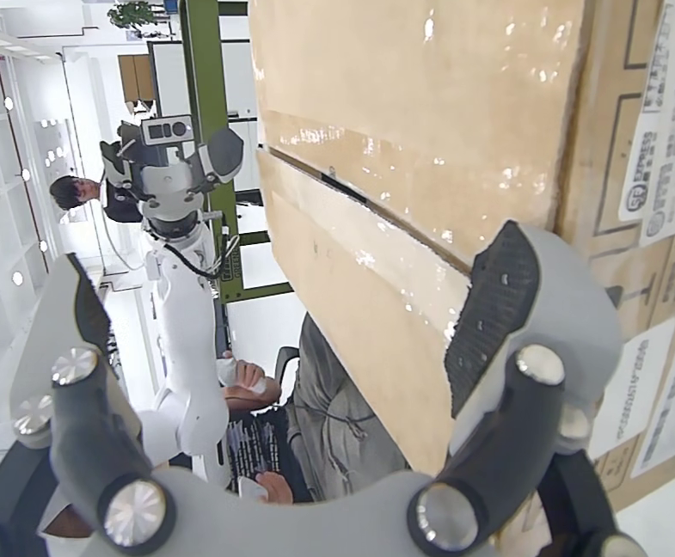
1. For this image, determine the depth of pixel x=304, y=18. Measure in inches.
About 8.0 inches.
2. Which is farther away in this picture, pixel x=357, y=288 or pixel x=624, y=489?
Pixel x=357, y=288.
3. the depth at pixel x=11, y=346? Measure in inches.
About 211.9 inches.
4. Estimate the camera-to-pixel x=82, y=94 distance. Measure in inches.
About 216.8 inches.
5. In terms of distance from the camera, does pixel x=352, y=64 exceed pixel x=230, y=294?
No.
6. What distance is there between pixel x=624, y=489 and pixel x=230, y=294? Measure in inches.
About 31.3 inches.
